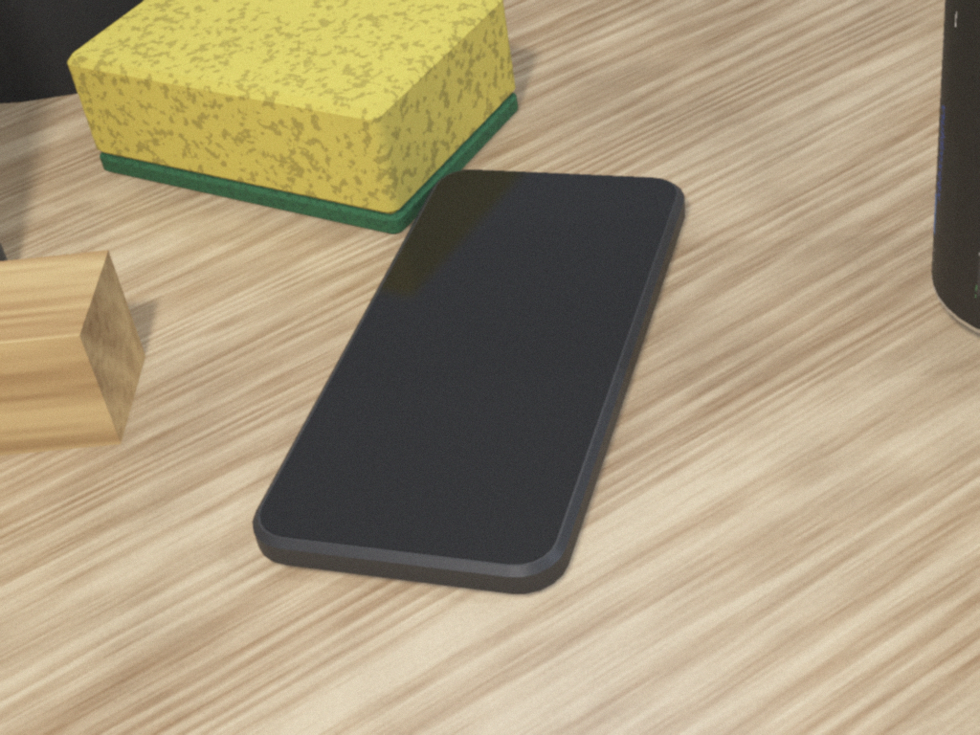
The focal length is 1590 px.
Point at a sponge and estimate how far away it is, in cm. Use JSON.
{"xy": [300, 100], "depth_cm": 41.1}
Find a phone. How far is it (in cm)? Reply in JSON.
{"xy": [479, 385], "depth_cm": 35.9}
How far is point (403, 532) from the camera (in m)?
0.326
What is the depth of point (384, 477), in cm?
34.0
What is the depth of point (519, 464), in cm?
33.7
